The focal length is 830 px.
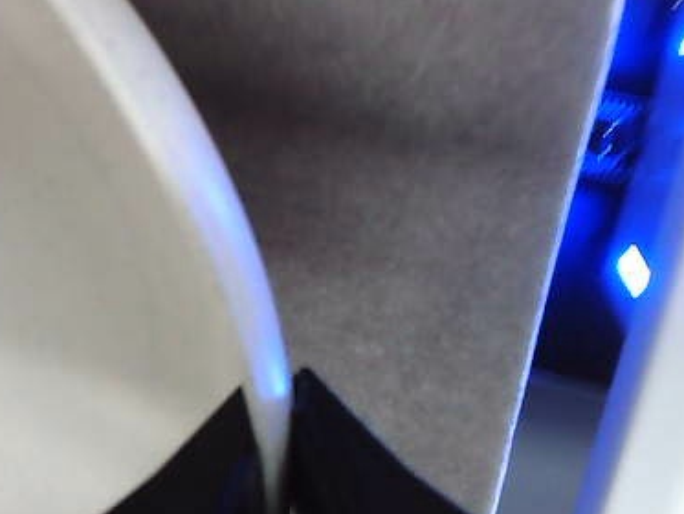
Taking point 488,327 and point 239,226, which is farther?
point 488,327

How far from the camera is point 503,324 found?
8.56 inches

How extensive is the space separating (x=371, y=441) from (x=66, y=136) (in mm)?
66

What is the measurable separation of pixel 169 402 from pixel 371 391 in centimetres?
9.0

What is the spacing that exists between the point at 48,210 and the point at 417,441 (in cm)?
12.8

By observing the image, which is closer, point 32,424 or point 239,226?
point 239,226

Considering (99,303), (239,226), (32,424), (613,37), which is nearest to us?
(239,226)

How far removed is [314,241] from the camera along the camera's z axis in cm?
21.6

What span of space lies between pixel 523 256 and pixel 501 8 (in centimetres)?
6.1

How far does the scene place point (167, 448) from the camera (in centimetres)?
14.8

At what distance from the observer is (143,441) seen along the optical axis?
0.151m

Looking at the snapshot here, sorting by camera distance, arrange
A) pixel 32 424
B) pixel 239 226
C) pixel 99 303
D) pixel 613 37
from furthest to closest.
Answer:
pixel 613 37 → pixel 32 424 → pixel 99 303 → pixel 239 226

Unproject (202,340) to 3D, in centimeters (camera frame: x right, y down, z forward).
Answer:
(-2.3, 1.4, 13.5)

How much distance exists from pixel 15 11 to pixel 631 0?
0.156 metres

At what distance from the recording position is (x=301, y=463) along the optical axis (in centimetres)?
10.7

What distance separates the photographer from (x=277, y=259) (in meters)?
0.218

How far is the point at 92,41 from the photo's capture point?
99mm

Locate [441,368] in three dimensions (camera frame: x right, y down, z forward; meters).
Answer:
(0.026, 0.029, 0.222)

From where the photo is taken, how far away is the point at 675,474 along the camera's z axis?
22.0cm

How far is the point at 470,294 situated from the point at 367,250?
2.8 centimetres

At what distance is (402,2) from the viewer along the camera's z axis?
0.201 metres

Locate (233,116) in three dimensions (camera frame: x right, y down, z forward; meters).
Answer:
(-0.028, -0.036, 0.210)
